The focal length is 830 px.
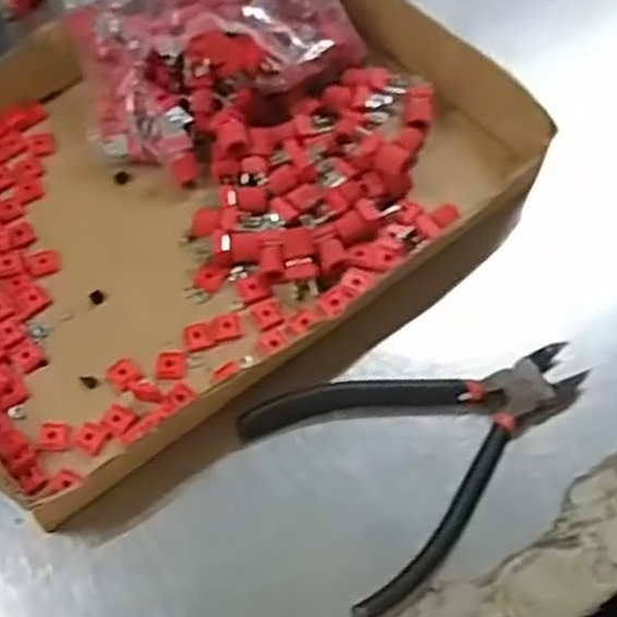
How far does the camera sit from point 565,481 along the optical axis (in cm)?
36.3

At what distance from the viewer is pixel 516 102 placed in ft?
1.42

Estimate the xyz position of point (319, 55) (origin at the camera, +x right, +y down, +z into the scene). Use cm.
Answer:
(0.4, -12.9, 44.8)

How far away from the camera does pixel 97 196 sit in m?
0.44

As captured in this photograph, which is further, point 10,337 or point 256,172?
point 256,172

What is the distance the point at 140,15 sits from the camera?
1.442 ft

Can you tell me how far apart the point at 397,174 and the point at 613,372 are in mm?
135

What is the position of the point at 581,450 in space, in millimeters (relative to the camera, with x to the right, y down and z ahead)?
(116, 62, 370)

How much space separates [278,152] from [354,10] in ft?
0.34

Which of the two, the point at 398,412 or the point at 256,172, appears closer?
the point at 398,412

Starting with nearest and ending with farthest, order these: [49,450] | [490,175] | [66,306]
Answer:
[49,450] < [66,306] < [490,175]

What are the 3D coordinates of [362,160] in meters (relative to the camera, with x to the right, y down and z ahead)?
(0.025, -0.072, 0.427)

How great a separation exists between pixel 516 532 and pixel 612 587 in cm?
4.1

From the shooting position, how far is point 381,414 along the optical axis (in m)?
0.38

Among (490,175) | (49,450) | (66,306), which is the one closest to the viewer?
(49,450)

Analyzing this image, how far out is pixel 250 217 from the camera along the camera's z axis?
417 millimetres

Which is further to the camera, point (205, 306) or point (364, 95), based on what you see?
point (364, 95)

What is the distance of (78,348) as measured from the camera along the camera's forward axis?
0.39 metres

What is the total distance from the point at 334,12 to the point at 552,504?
0.27 m

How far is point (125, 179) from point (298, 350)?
0.14 metres

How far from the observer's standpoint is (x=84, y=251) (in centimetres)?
41.8

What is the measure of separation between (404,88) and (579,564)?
0.26 meters

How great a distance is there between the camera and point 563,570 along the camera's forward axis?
1.132 feet
